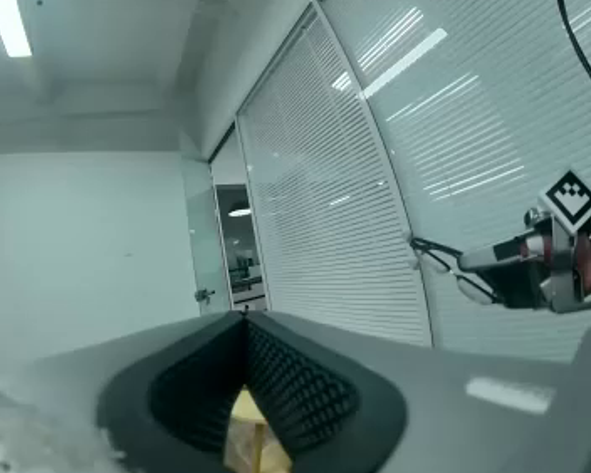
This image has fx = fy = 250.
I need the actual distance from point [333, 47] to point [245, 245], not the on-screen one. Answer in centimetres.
Estimated: 310.6 centimetres.
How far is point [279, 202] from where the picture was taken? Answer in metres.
Looks like 1.587 metres.
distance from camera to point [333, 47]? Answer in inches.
Looks like 39.2 inches.
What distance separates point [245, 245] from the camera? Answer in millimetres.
Approximately 3776 millimetres.
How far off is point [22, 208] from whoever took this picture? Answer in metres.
1.505 metres or so.
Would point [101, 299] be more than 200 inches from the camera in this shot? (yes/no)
No
